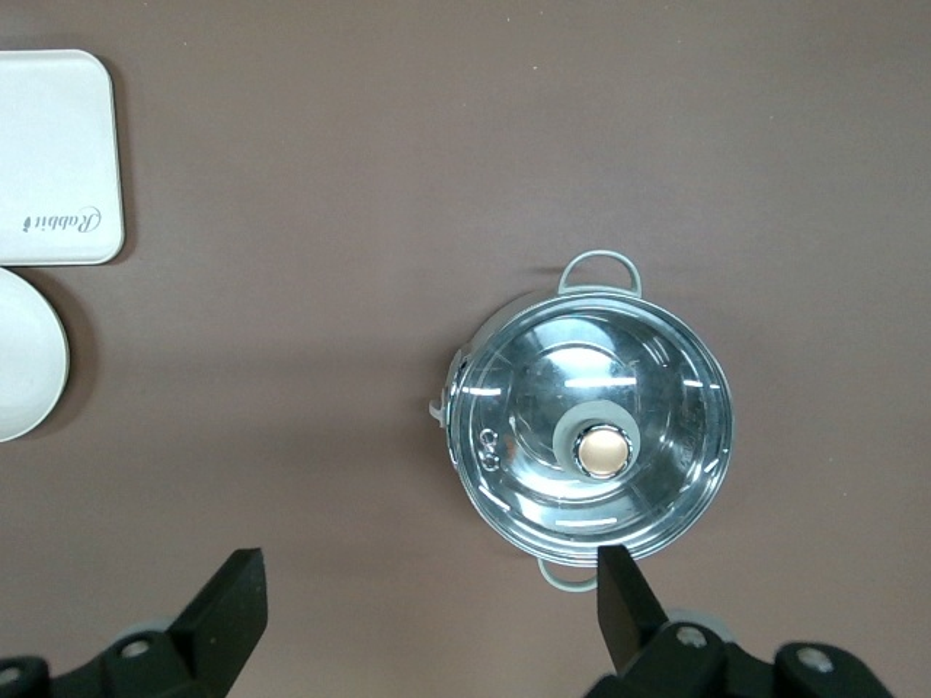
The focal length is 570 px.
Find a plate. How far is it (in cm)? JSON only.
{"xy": [22, 371], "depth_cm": 61.8}
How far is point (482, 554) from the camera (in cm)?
63.3
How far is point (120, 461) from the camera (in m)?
0.635
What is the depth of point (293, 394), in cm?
62.0
